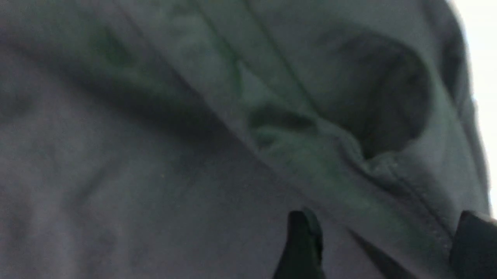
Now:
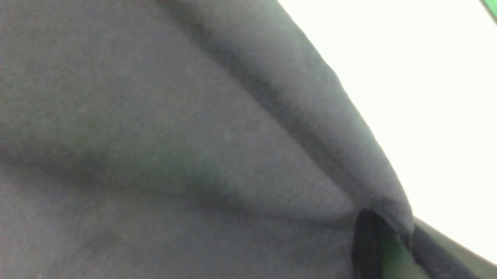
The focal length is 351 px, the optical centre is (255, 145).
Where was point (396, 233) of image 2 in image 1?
on the gripper
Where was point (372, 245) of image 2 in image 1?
on the gripper
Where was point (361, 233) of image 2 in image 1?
on the gripper
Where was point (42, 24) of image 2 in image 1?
out of view
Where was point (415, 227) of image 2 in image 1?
on the gripper
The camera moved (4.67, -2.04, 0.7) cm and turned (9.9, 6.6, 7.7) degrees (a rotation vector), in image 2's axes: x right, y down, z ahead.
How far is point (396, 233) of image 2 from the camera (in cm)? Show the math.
Match in image 1: it moves with the camera, so can't triangulate
Depth by eye ≈ 9.5 cm
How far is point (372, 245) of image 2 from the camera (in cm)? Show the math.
Match in image 1: it moves with the camera, so can't triangulate
Depth by eye ≈ 8.8 cm
